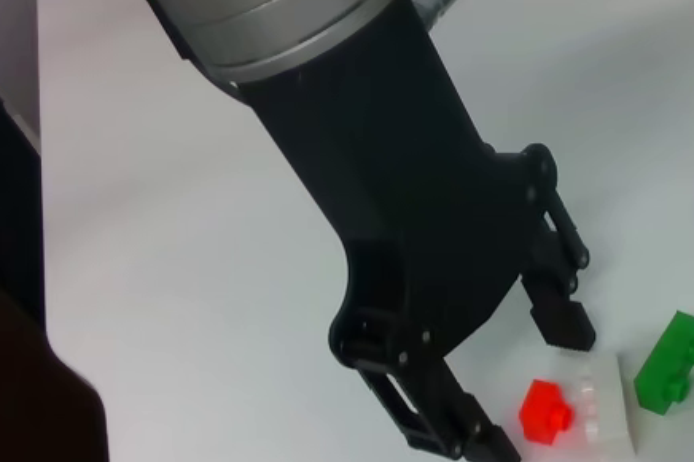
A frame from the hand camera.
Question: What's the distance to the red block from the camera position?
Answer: Around 316 mm.

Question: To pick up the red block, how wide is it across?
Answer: Somewhere near 18 mm.

